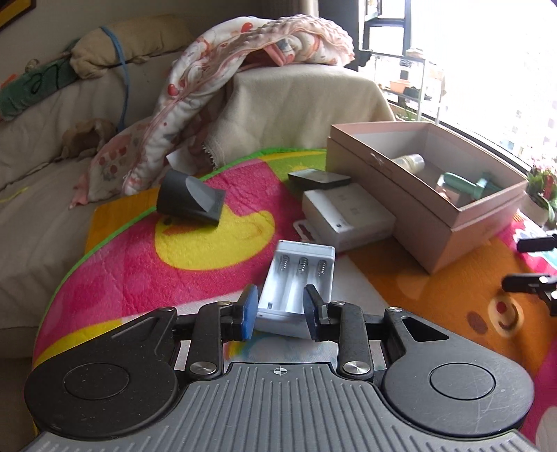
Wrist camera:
Does the white box near (348, 217) appear deeper in the image than the white battery holder near (296, 285)? Answer yes or no.
Yes
Estimate the distance between the camera and the grey nozzle near (190, 200). (Unit: cm) Answer in a sentence.
The depth at the grey nozzle near (190, 200) is 24.6 cm.
Depth to the black remote near (319, 179), please. (Unit: cm) Answer in a sentence.
The black remote near (319, 179) has a depth from the camera of 27.4 cm.
What's the camera's distance to point (468, 104), in cm? Answer in a sentence.
From where the picture was taken, point (468, 104) is about 167.4 cm away.
Check whether the distance from the camera to the colourful play mat near (209, 250) exceeds 10 cm. Answer yes or no.
Yes
is point (387, 298) behind point (319, 371) depth-wise
Answer yes or no.
Yes
quick check: point (193, 288) or point (267, 334) closer to cam? Answer in a sentence.
Depth-wise, of point (193, 288) and point (267, 334), the nearer is point (267, 334).
